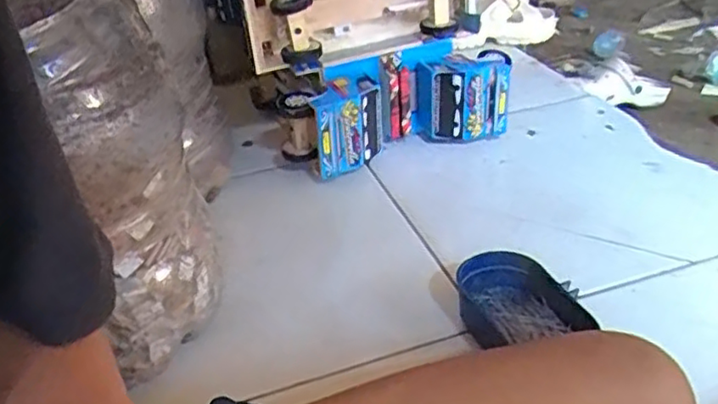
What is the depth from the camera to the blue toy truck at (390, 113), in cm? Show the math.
Edge pixels: (285, 111), (509, 56)
Real size across the line of sight: about 31.4 cm
Size in pixels = sqrt((509 - 285)^2 + (111 - 56)^2) = 231 px
Focal length: about 660 px
Depth = focal length * real size / size in pixels = 660 * 31.4 / 231 = 89.7 cm
